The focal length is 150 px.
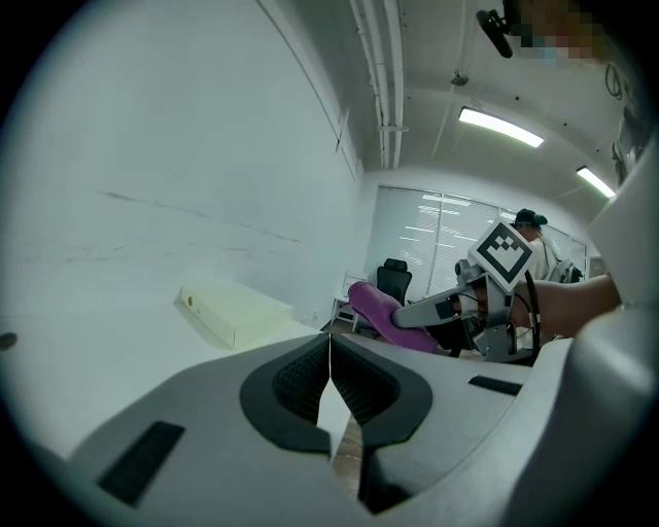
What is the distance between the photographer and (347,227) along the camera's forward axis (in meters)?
2.32

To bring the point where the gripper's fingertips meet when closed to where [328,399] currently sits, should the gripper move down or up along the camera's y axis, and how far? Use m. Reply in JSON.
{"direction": "down", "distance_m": 0.215}

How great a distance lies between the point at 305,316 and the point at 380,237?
2022mm

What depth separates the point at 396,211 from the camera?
2.68 metres

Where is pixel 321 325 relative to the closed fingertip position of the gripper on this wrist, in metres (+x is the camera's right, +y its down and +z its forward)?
(-0.120, 0.822, 1.926)

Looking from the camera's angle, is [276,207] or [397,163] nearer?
[276,207]

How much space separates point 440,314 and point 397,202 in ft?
9.88

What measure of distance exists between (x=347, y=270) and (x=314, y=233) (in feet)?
5.24

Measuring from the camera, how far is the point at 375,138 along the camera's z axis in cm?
263.6

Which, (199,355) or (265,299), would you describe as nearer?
(199,355)

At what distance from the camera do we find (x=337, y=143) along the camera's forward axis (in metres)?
1.40

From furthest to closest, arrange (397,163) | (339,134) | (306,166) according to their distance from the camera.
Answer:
(397,163)
(339,134)
(306,166)

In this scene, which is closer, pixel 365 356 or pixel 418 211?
pixel 365 356

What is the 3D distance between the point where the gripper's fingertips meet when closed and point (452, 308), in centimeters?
13.5

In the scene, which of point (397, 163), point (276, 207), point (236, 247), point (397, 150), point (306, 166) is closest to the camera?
point (236, 247)

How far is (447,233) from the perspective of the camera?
2.39 m

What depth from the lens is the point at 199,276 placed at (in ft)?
1.59

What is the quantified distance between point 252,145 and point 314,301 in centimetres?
143.3

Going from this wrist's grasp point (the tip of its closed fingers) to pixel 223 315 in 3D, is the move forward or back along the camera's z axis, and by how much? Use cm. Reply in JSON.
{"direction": "forward", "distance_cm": 24.6}

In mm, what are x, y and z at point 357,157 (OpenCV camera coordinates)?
(449, -1683, 2221)

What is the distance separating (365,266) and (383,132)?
2206 mm

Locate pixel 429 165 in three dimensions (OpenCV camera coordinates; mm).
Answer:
(1913, -1859, 2397)

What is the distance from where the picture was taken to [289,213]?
3.136ft

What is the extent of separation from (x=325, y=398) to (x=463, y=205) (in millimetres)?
3470

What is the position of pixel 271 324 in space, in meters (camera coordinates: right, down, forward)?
(-0.183, 0.196, 0.449)

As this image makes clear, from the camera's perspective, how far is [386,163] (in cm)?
252.4

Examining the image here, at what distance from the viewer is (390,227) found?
107.12 inches
